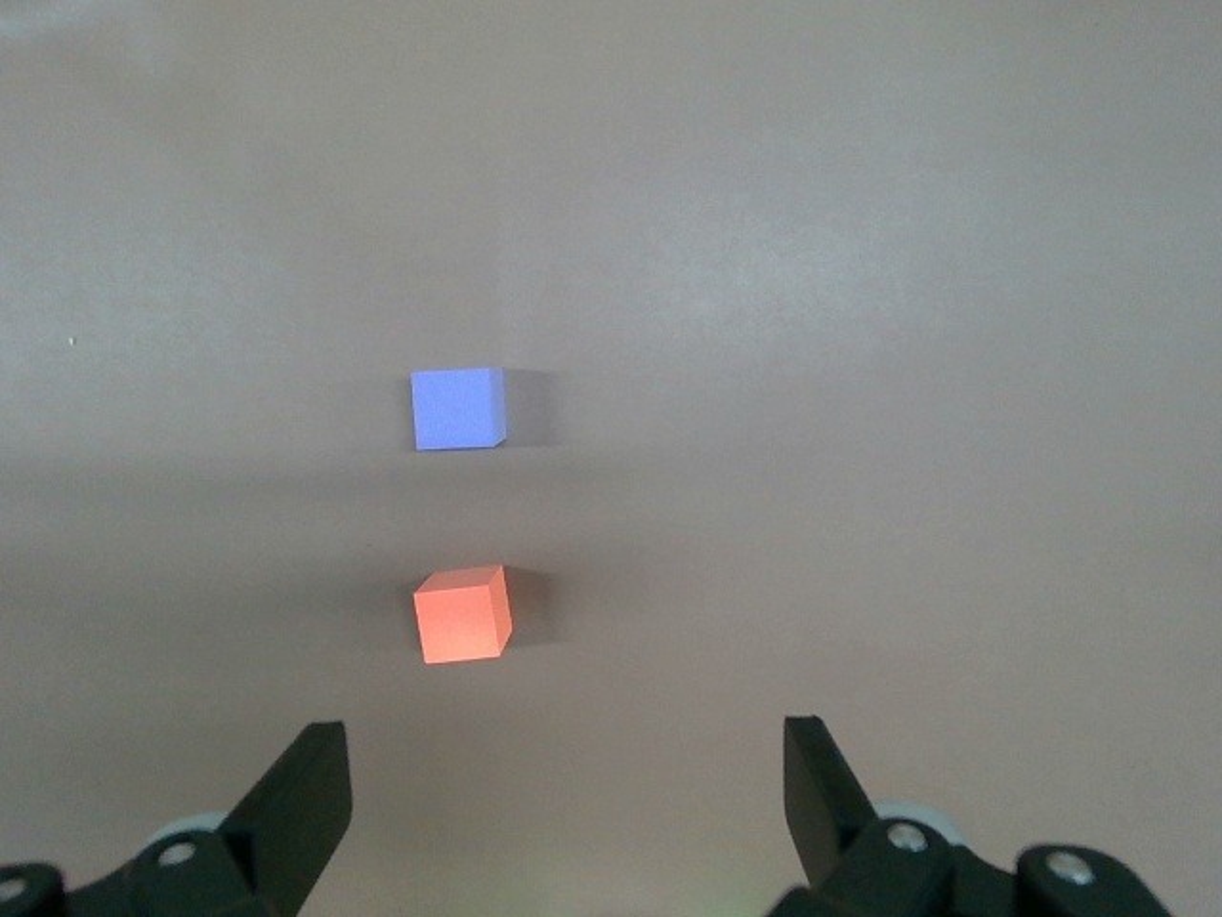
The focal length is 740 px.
Input: If the screen darkens row by row starting at the top, which of the orange block at column 464, row 621 or the blue block at column 455, row 402 goes dark first?
Output: the blue block
Input: If the photo were a map with north at the top, would the orange block at column 464, row 621 be north of the blue block at column 455, row 402?
Output: no
